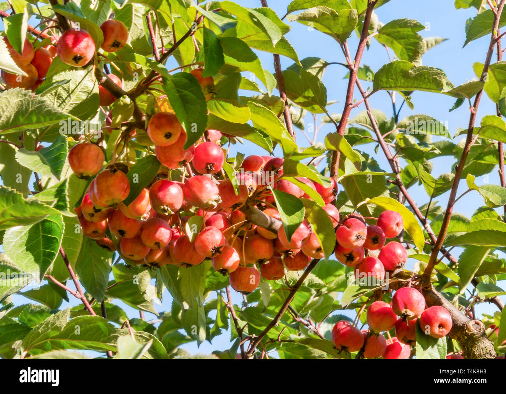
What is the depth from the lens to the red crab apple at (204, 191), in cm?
203.1
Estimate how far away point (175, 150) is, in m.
1.94
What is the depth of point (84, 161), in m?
1.96
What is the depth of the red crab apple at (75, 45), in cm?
185.5
